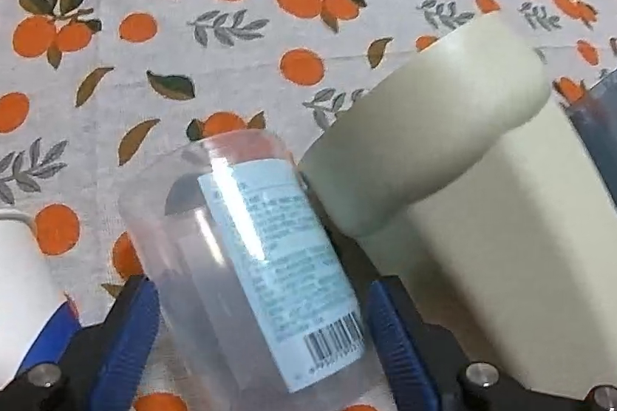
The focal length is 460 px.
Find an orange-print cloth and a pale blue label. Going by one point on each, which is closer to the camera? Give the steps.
Orange-print cloth: at (38, 100), depth ≈ 18.5 cm
Pale blue label: at (279, 250), depth ≈ 11.5 cm
Comparison: 11.5 < 18.5
Answer: pale blue label
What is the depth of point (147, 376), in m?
0.14
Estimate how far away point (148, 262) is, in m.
0.12
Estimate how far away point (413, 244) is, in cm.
11.5
